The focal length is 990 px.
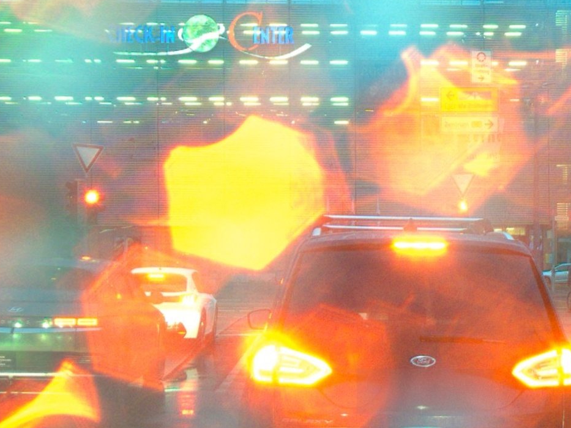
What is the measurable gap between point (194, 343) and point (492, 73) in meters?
13.0

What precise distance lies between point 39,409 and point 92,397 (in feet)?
1.66

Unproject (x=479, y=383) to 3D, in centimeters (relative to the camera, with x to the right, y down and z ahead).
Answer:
(92, 77, 463)

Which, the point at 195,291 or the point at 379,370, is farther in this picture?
the point at 195,291

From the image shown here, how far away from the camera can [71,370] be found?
32.7 feet

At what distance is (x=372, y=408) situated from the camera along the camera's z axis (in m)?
4.61

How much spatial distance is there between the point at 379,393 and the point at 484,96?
2326 centimetres

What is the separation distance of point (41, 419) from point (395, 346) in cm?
610

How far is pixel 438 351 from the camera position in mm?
4660

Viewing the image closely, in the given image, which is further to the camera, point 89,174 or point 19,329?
point 89,174

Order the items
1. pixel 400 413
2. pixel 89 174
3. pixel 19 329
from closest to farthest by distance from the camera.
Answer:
pixel 400 413
pixel 19 329
pixel 89 174

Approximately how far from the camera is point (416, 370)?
4640 millimetres

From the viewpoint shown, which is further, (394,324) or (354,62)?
(354,62)

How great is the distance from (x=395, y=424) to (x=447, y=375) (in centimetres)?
33

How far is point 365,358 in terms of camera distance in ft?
15.3

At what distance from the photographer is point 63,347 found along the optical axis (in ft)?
32.8

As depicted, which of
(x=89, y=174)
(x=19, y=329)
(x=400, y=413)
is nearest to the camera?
(x=400, y=413)

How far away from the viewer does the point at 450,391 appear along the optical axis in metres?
4.60

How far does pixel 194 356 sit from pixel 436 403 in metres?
13.6

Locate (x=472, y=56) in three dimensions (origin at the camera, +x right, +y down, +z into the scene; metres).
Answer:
(5.14, -4.14, 26.99)

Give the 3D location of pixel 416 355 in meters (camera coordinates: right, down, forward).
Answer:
(0.62, 0.64, 4.66)

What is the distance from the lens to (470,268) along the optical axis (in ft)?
15.3

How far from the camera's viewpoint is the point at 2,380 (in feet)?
32.5
